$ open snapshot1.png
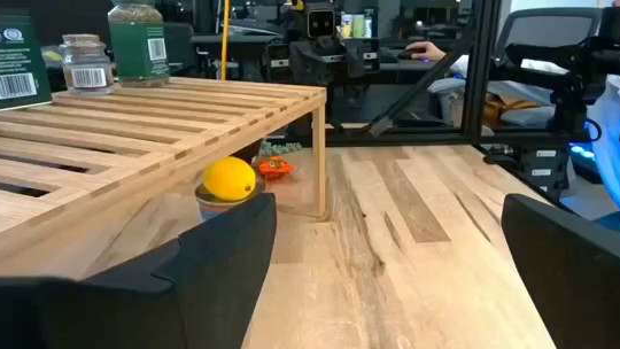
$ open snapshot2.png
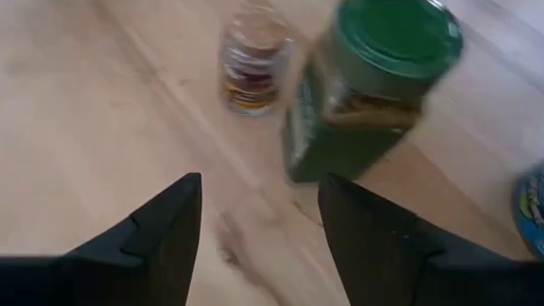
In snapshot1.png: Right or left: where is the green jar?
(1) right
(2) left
2

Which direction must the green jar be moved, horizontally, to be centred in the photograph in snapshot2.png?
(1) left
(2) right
1

